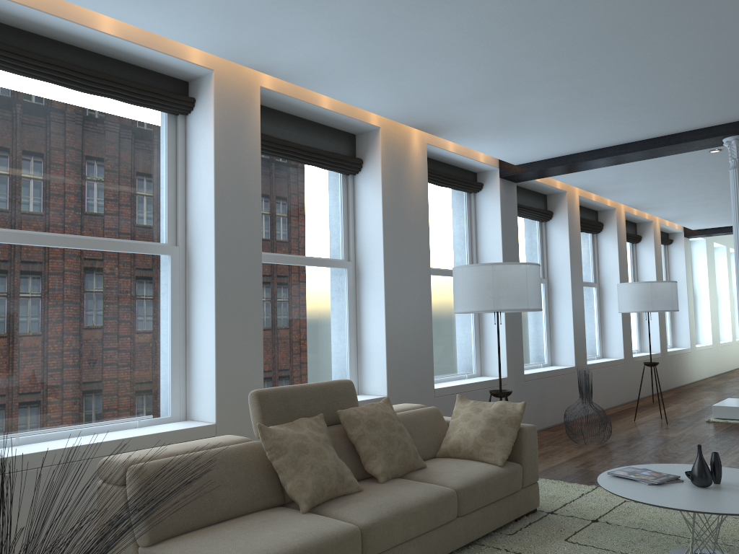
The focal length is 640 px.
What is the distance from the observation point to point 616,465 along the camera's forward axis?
5607 mm

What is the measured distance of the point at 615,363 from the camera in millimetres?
9512

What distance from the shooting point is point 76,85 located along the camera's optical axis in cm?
382

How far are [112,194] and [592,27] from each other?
310cm

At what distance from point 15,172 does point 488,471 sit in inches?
128

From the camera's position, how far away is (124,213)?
4.11m

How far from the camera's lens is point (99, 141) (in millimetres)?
4017

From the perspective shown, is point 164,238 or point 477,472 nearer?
point 477,472

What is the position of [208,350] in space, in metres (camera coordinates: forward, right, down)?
(4.17, -1.05, 0.48)

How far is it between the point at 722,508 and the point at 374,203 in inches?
140

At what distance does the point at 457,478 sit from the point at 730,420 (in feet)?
18.7

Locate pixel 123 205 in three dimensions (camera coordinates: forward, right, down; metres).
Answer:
(4.11, -1.58, -0.46)

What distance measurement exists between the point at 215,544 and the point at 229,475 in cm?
47

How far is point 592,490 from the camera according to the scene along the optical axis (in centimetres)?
475

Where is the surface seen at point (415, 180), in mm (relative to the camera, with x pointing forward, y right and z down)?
(5934, 425, -893)

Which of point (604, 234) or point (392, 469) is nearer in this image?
point (392, 469)

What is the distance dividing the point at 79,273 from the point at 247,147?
139cm

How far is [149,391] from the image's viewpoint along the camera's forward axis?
13.5 feet

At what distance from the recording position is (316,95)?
5001 mm

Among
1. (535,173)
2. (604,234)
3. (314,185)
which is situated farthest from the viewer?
(604,234)

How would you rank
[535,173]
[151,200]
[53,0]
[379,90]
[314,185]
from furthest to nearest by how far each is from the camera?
1. [535,173]
2. [314,185]
3. [379,90]
4. [151,200]
5. [53,0]

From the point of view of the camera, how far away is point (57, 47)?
12.4 ft

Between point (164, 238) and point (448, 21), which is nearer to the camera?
point (448, 21)
